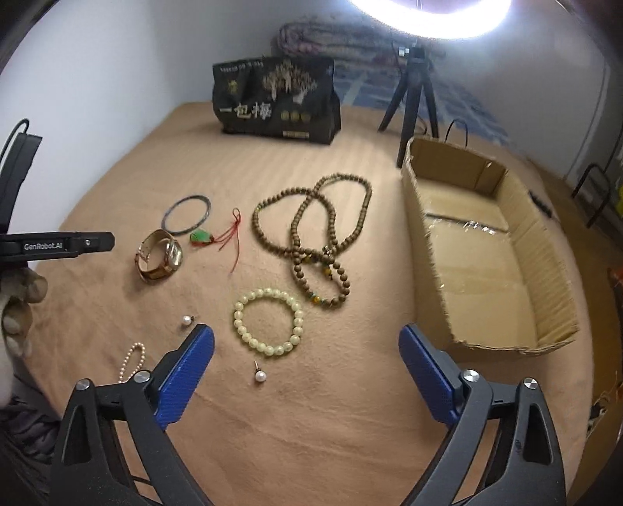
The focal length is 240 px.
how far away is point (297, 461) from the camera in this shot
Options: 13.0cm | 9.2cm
13.0cm
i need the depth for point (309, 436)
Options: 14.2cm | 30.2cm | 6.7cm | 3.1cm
14.2cm
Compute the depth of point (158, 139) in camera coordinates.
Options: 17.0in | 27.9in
17.0in
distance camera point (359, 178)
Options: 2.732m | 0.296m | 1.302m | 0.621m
0.296m
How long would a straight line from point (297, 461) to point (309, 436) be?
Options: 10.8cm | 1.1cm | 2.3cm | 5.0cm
2.3cm
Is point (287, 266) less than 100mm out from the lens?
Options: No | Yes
No
